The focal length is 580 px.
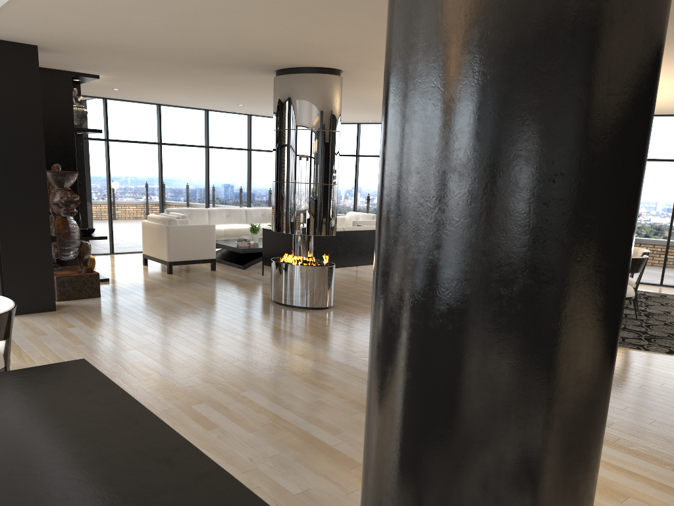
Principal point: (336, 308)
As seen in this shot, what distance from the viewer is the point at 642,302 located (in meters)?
8.17

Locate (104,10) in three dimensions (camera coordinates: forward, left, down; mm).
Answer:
(4412, 1767, -2259)

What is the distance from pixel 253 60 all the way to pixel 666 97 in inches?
208

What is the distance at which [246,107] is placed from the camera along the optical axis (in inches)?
424

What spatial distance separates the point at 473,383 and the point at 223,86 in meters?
7.39

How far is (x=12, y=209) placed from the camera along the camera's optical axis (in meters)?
5.97

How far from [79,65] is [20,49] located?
122 centimetres

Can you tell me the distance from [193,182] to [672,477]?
1012 cm

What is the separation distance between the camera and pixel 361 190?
43.6ft

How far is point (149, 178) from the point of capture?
10954mm

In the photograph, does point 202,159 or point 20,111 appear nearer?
point 20,111

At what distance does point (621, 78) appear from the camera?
1709 mm

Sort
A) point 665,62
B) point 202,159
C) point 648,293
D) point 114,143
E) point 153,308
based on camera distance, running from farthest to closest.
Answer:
point 202,159 → point 114,143 → point 648,293 → point 153,308 → point 665,62

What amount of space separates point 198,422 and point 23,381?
239 centimetres

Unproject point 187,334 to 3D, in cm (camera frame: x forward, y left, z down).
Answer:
(575, 148, 25)

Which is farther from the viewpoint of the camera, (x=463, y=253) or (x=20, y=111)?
(x=20, y=111)

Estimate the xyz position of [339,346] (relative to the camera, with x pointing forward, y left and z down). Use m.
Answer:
(5.56, -0.03, 0.36)

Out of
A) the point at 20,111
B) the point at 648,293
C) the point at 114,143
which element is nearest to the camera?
the point at 20,111

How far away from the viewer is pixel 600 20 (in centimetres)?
165

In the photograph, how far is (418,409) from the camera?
6.54ft

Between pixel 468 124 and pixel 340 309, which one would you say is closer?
pixel 468 124

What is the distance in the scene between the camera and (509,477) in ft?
6.44

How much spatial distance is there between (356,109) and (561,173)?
9171mm
